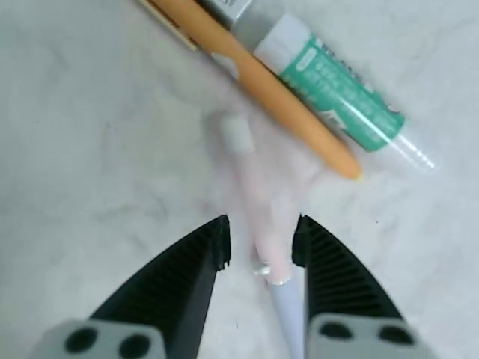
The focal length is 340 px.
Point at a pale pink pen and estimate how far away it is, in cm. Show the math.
Position in the image: (268, 242)
Edges: (251, 241), (280, 232)
Size in pixels = √((280 - 251)² + (241 - 232)²) = 30 px
Actual size ≈ 1.3 cm
Distance = focal length × actual size / size in pixels = 340 × 1.3 / 30 = 14.7 cm
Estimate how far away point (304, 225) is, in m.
0.127
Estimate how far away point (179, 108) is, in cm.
13.4
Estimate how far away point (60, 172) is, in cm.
13.2
